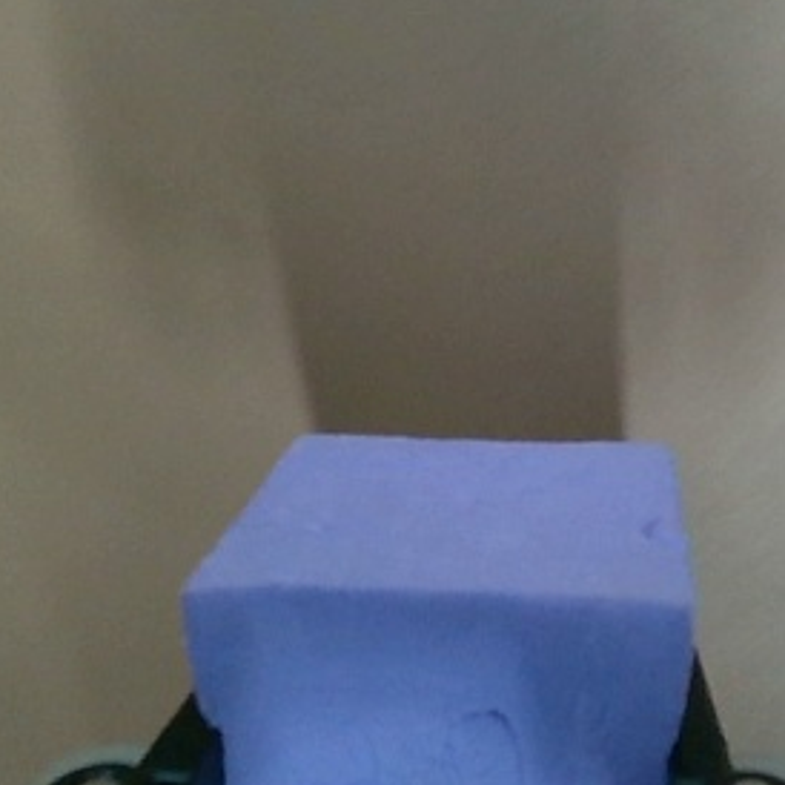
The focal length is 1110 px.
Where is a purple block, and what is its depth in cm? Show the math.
Position in the image: (442, 628)
Edges: (204, 711), (680, 711)
Apparent size = 680 − 204 = 476 px
True size ≈ 5.6 cm
Depth = focal length × true size ÷ apparent size = 1110 × 5.6 ÷ 476 = 13.1 cm
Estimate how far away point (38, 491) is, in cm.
24.9
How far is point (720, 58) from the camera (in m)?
0.211
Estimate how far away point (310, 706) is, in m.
0.126
